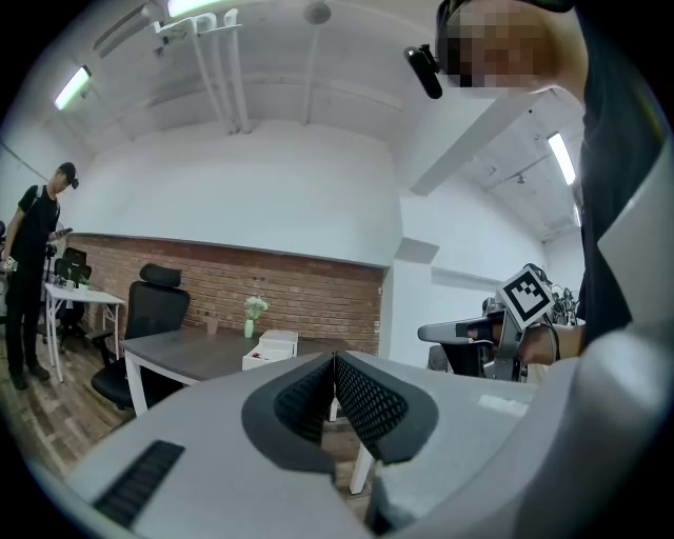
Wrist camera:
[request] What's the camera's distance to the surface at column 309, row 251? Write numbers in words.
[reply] one hundred twenty-six centimetres
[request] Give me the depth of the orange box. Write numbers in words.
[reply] not found
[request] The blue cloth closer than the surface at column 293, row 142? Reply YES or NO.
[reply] not in frame
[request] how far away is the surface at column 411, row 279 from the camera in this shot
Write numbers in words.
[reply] one hundred thirty-three centimetres
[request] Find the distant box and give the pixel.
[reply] column 271, row 348
